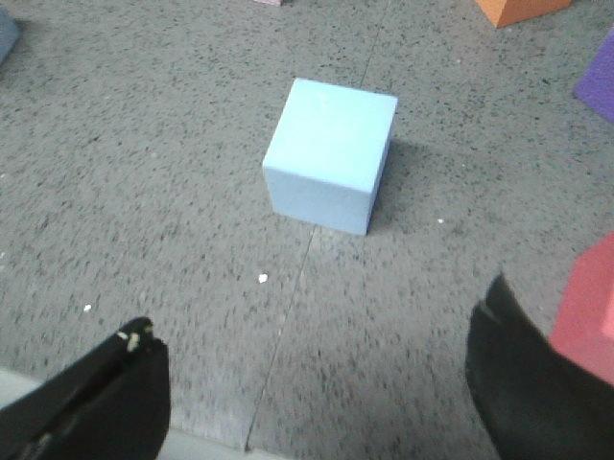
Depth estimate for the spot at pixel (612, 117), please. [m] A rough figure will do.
0.31 m.
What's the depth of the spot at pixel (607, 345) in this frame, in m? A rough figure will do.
0.20 m.
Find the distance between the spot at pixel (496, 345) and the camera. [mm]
99 mm.
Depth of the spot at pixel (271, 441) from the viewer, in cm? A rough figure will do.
24 cm.
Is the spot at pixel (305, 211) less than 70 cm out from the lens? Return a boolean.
True
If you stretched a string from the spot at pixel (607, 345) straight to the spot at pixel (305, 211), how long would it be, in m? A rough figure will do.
0.16 m.
